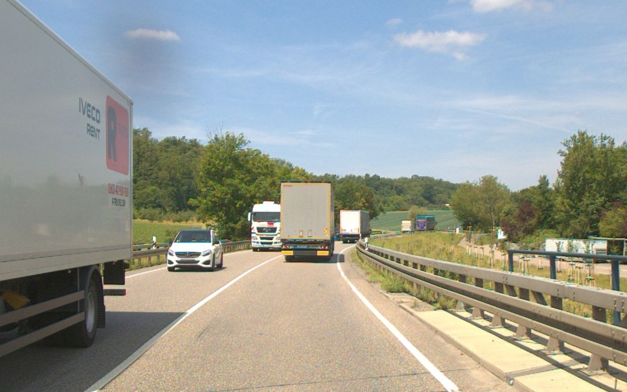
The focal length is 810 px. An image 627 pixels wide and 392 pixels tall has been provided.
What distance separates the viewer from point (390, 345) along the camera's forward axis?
11.2 metres

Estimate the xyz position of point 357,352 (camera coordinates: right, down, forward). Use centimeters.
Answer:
(59, 198, 1072)

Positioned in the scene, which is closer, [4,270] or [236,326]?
[4,270]

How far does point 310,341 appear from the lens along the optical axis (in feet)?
37.9

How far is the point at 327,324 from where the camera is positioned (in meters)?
13.8

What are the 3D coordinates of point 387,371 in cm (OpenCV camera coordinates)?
(84, 191, 917)

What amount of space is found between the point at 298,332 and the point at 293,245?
90.2ft

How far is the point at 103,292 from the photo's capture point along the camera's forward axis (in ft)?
36.7

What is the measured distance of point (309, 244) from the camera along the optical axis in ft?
131

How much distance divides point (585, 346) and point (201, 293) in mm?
13254

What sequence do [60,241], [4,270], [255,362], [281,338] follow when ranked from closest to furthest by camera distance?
[4,270] → [60,241] → [255,362] → [281,338]

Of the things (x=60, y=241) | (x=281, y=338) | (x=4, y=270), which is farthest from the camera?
(x=281, y=338)

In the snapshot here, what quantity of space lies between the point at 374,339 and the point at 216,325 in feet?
9.13

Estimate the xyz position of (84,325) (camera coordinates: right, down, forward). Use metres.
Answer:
(-3.23, 1.74, 11.29)

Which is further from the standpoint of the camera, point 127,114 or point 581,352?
point 127,114

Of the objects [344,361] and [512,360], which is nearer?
[512,360]

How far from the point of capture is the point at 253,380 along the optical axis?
838 centimetres

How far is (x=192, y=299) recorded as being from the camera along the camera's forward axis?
1813 centimetres

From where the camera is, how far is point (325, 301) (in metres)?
18.3

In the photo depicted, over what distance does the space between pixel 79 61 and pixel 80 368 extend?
3524mm

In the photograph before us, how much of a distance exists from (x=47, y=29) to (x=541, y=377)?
617cm

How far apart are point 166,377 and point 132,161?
5.38 meters

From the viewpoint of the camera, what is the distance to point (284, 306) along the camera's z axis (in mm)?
17021
